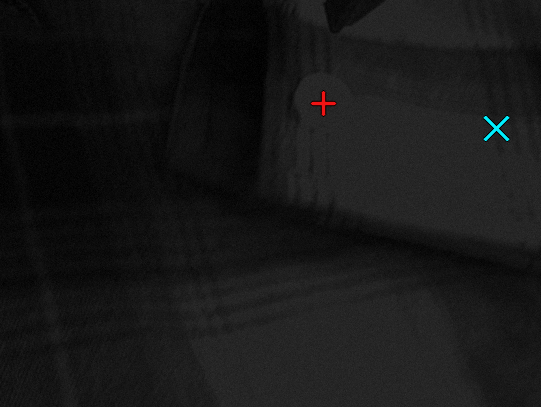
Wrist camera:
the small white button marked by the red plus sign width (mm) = 12
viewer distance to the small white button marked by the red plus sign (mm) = 153
